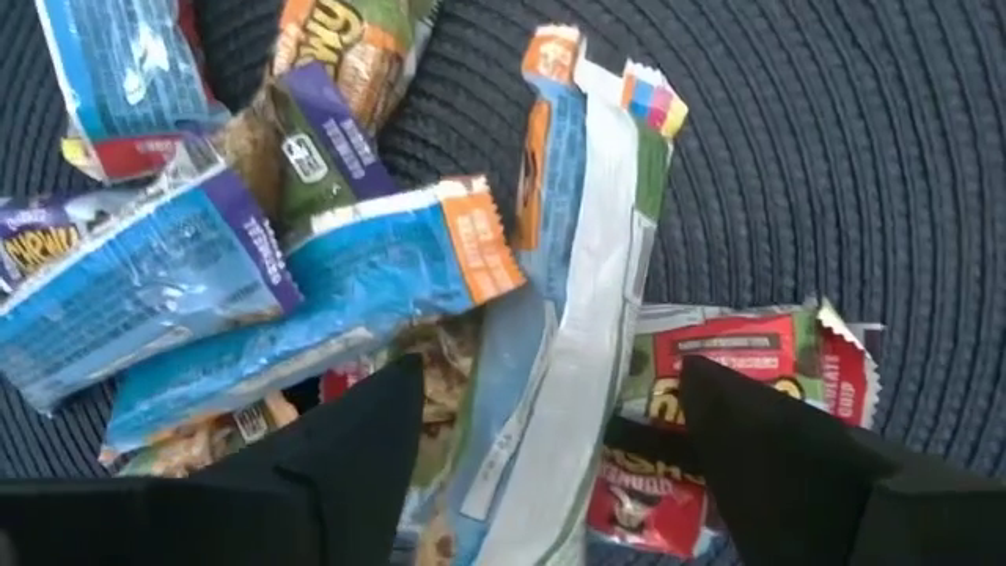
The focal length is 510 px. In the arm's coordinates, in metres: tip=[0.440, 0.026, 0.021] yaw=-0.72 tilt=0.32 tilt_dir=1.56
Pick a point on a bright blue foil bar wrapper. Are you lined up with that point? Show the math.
Bright blue foil bar wrapper: at (176, 275)
Spot straight below the gripper: (553, 373)
Error right in the image ≈ -0.078 m
Error up in the image ≈ 0.021 m
Image right, in the arm's axes = (cos(yaw), sin(yaw)) = (cos(-0.72), sin(-0.72)) = (0.752, -0.659)
Image up, in the arm's axes = (-sin(yaw), cos(yaw)) = (0.659, 0.752)
Move = error right × image right + error up × image up = -0.078 × (0.752, -0.659) + 0.021 × (0.659, 0.752) = (-0.045, 0.067) m
New position = tip + move = (0.440, 0.026) + (-0.045, 0.067) = (0.395, 0.093) m
Length of the move = √((-0.045)² + 0.067²) = 0.081 m
Lined up (within 0.02 m)? 0.081 ≥ 0.02, so no
